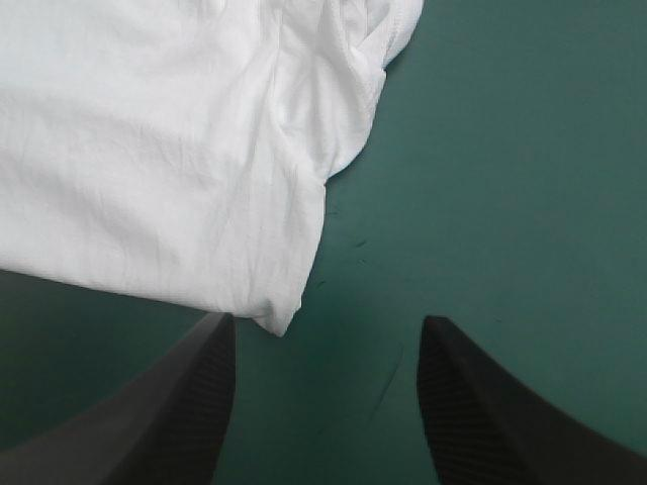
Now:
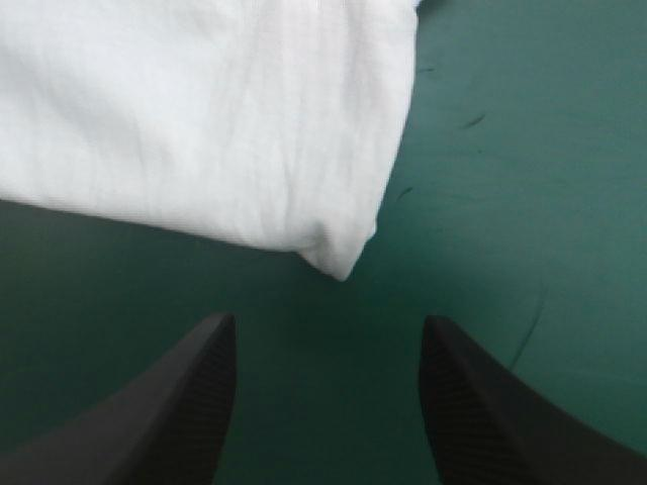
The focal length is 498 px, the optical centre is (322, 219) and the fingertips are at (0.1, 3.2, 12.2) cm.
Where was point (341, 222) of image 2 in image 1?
[281, 300]
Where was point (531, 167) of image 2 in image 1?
[392, 271]
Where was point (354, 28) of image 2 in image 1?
[290, 193]
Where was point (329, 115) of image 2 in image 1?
[275, 238]
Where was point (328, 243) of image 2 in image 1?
[273, 312]
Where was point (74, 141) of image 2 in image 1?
[113, 247]
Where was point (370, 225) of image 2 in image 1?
[298, 302]
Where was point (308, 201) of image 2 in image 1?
[262, 287]
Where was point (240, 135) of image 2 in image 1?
[222, 247]
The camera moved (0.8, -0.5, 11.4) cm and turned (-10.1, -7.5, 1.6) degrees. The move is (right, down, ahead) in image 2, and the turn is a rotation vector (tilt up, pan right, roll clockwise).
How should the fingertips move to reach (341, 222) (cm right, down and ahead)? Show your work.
Match in image 1: (281, 300)
Lens distortion: small, but the point shifts too little to triangulate reliably
Estimated depth ~ 15.1 cm
Right of the camera = (x - centre x) * depth / focal length = (341 - 322) * 15.1 / 498 = 0.6 cm
Down from the camera = (y - centre y) * depth / focal length = (222 - 219) * 15.1 / 498 = 0.1 cm
Offset = (right, down, depth) - fingertips = (0.6, 0.1, 15.1) - (0.1, 3.2, 12.2) = (0.5, -3.1, 2.9) cm
Between the fingers? no
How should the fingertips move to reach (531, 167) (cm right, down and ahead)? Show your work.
Match in image 1: (392, 271)
Lens distortion: small
Without the rotation = (392, 271) rotated by (10.1, 7.5, -1.6) degrees = (460, 180)
Parallax in x = 460 - 531 = -71 px
Pixels from centre = 460 - 322 = 138 px
Depth = (focal length * move right - pixels from centre * move ahead) / parallax = (498 * 0.8 - 138 * 11.4) / (-71) = (398.4 - 1573.2) / (-71) = -1174.8 / (-71) = 16.5 cm
Right of the camera = (x - centre x) * depth / focal length = (531 - 322) * 16.5 / 498 = 6.9 cm
Down from the camera = (y - centre y) * depth / focal length = (167 - 219) * 16.5 / 498 = -1.7 cm
Offset = (right, down, depth) - fingertips = (6.9, -1.7, 16.5) - (0.1, 3.2, 12.2) = (6.8, -4.9, 4.3) cm
Between the fingers? no
